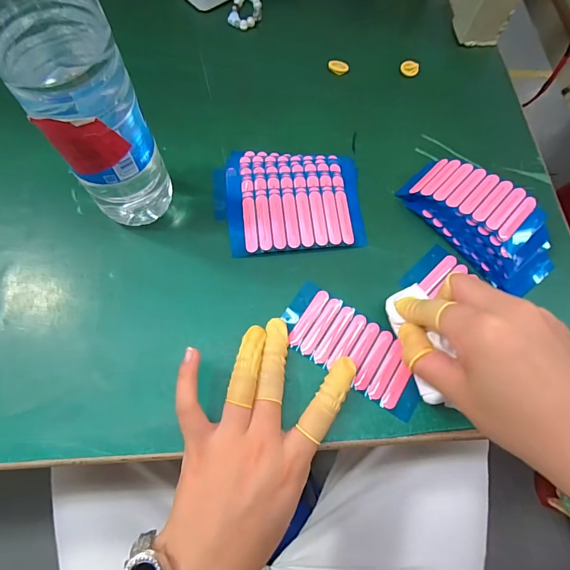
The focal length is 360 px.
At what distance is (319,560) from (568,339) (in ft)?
1.10

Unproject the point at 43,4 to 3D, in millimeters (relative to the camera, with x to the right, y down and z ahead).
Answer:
(-112, -130, 167)

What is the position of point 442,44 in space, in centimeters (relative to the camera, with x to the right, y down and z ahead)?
(17.9, -27.4, 40.9)

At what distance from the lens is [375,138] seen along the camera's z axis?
0.36m

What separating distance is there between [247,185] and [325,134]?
102mm

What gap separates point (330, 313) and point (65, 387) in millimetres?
205

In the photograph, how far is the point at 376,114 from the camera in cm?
37.0

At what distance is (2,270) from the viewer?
11.55 inches

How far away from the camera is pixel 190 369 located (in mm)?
239

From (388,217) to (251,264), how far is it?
13.1 cm

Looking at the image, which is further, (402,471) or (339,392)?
(402,471)

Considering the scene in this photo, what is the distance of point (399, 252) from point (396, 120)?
0.15m

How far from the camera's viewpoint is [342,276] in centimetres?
30.3

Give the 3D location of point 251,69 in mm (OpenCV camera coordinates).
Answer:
(-37, -233, 390)

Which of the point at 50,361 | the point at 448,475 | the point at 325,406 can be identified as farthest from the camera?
the point at 448,475

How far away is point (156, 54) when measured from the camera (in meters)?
0.38

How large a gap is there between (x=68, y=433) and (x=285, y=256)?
0.21 metres

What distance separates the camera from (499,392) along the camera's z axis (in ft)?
0.62

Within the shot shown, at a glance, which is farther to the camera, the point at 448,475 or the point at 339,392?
the point at 448,475

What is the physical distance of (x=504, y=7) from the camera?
1.212ft

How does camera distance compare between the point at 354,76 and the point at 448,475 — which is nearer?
the point at 448,475

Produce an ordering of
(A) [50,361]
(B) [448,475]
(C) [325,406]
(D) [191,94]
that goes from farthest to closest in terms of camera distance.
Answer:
1. (D) [191,94]
2. (B) [448,475]
3. (A) [50,361]
4. (C) [325,406]

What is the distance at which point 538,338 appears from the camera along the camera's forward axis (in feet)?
0.62
